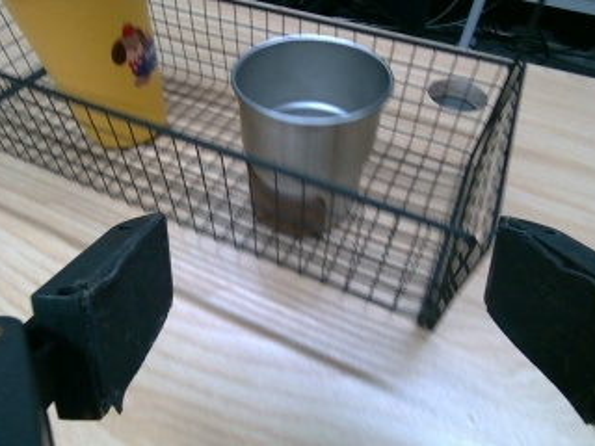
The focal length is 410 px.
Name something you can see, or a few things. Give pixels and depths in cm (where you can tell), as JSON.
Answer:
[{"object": "steel cup", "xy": [311, 112]}, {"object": "yellow cup", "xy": [101, 64], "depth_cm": 23.4}, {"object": "basket", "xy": [460, 231], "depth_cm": 14.5}]

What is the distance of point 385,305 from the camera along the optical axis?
0.700 feet

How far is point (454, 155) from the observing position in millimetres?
292

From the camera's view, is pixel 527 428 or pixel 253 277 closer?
pixel 527 428

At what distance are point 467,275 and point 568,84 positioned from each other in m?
0.301

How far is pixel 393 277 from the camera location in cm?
22.5

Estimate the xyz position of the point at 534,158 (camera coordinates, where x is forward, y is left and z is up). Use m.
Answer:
(0.292, -0.171, 0.046)

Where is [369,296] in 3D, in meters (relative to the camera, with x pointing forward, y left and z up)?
(0.216, -0.038, -0.039)

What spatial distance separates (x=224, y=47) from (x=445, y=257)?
28.7 centimetres

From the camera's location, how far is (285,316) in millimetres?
208

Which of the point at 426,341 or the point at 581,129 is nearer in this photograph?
the point at 426,341

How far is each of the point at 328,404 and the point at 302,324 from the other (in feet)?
0.132

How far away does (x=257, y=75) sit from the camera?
22.0 centimetres

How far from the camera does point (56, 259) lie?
0.745ft

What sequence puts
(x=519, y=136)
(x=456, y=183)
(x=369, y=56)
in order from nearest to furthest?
(x=369, y=56), (x=456, y=183), (x=519, y=136)

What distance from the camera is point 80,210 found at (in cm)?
25.1

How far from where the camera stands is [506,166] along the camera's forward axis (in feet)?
0.559

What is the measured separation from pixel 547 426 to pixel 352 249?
12.2cm
